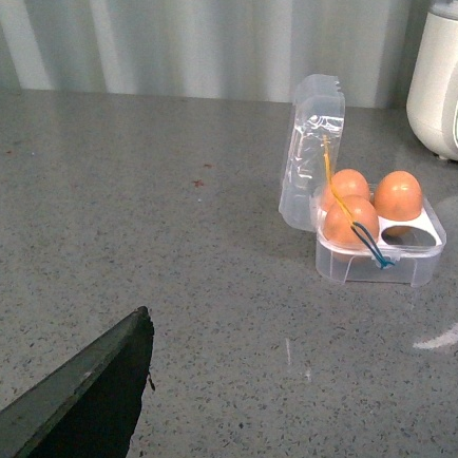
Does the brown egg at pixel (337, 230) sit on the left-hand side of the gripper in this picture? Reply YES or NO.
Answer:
NO
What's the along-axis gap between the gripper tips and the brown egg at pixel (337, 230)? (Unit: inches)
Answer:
7.7
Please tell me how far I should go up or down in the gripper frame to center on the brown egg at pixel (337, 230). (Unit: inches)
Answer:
down 3.4
